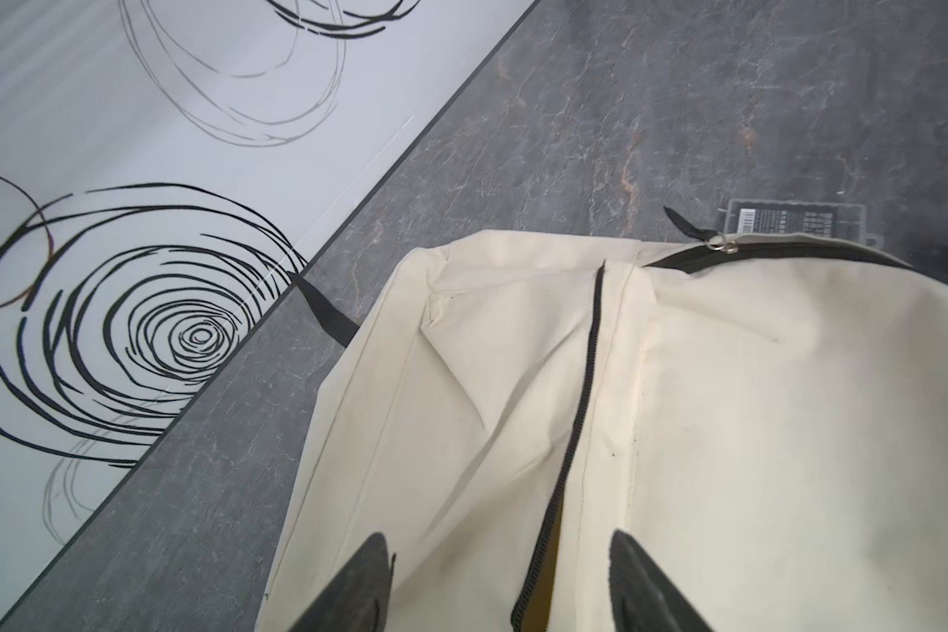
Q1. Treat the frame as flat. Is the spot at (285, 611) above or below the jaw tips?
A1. In the frame, the spot at (285, 611) is below the jaw tips.

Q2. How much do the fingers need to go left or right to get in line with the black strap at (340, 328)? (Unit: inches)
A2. Roughly 6.8 inches left.

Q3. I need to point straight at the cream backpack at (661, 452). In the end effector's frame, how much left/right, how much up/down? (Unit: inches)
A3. Go 3.6 inches right and 2.5 inches down.

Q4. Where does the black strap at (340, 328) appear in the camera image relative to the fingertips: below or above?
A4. The black strap at (340, 328) appears above the fingertips in the camera image.

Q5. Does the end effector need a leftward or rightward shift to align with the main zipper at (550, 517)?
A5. Right!

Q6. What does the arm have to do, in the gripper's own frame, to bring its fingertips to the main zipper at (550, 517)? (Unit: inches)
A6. Move 1.0 inches right, 2.8 inches down and 2.6 inches forward.

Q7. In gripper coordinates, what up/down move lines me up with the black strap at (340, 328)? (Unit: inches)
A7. The up/down offset of the black strap at (340, 328) from the tool axis, in the gripper's own frame, is 3.4 inches down.

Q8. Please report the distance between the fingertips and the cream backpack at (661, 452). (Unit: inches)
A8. 5.9 inches away.

